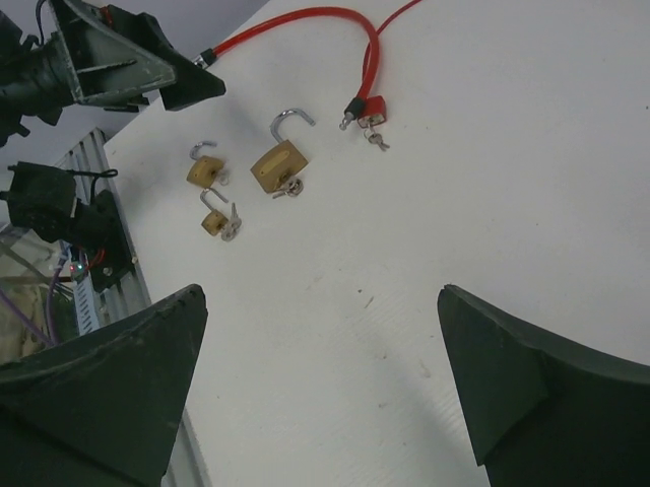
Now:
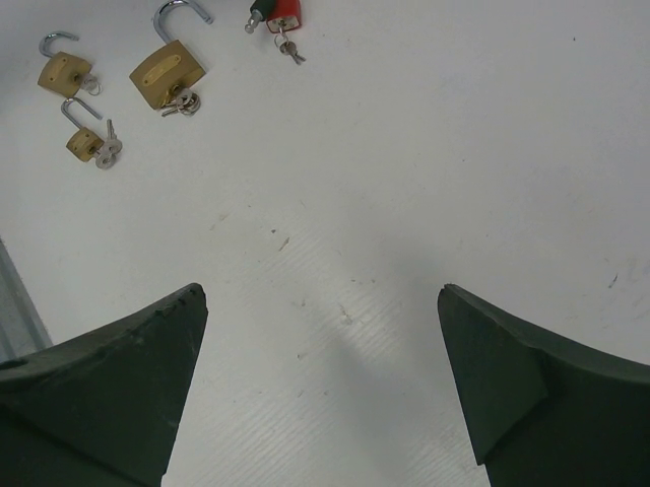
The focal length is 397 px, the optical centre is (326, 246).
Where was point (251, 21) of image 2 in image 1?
[344, 121]
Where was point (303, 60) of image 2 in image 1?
[387, 147]
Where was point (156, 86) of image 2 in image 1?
[270, 175]
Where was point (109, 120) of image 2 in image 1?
[233, 203]
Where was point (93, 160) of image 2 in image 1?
[220, 234]
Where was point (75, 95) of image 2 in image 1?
[211, 186]
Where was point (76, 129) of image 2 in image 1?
[209, 211]
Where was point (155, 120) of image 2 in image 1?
[268, 201]
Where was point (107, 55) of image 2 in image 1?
[235, 155]
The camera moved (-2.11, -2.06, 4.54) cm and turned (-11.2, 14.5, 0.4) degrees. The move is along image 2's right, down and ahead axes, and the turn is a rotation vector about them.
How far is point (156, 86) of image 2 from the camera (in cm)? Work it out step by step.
In image 1: (270, 175)
Lens distortion: small
Without the rotation = (270, 175) rotated by (11.2, -14.5, -0.4) degrees = (153, 83)
Shift in x = 153 - 156 = -3 px, too small to triangulate
Depth ≈ 40.1 cm
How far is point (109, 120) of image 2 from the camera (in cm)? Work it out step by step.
In image 1: (233, 203)
Lens distortion: small
Without the rotation = (233, 203) rotated by (11.2, -14.5, -0.4) degrees = (110, 114)
Shift in y = 114 - 120 = -6 px, too small to triangulate
Depth ≈ 42.4 cm
